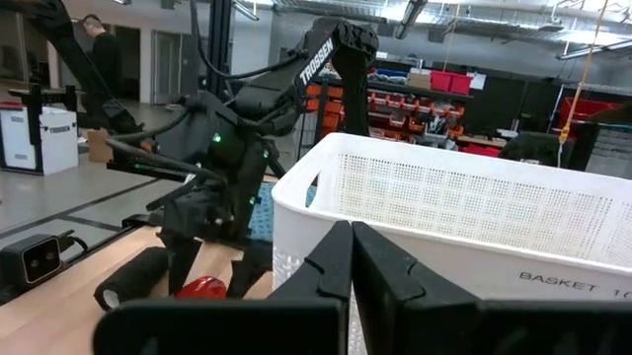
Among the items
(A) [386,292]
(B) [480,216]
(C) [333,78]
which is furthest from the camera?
(C) [333,78]

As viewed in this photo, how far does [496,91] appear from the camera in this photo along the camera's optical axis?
3448 mm

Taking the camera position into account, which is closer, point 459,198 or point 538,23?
point 459,198

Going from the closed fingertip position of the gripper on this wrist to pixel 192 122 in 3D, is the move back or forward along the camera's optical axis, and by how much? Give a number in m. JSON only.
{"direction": "forward", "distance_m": 0.212}

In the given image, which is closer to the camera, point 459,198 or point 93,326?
point 93,326

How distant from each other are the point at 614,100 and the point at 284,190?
14.506 feet

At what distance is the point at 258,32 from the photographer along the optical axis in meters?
4.759

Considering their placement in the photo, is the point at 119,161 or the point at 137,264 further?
the point at 119,161

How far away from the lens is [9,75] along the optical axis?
390.8cm

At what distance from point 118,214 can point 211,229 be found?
2.560 m

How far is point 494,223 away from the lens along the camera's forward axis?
399 millimetres

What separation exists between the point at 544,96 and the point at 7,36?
6.255 metres

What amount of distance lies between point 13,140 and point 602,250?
3.898 meters

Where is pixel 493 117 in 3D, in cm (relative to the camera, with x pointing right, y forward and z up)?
(192.7, 346.8, 67.5)

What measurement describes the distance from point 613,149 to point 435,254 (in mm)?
2510

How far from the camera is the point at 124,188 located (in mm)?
2960

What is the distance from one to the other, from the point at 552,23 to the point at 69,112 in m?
5.084

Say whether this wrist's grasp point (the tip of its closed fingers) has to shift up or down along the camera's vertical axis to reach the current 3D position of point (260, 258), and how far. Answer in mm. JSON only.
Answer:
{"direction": "down", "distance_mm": 67}

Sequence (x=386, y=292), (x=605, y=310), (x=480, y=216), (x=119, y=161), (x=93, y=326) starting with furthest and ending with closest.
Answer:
(x=119, y=161) → (x=480, y=216) → (x=93, y=326) → (x=386, y=292) → (x=605, y=310)

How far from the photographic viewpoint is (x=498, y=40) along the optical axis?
12.180 ft

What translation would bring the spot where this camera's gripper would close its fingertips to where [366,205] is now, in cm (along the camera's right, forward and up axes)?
(5.5, 31.2, -1.6)

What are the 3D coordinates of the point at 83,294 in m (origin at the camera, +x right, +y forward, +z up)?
(-0.276, 0.372, -0.136)

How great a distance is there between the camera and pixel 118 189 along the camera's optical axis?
2.914 meters

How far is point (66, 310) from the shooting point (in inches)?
13.63

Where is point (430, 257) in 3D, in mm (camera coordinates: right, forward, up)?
(45, 127, -31)

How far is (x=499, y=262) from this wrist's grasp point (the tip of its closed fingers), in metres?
0.063

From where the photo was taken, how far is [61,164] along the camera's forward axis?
3.064m
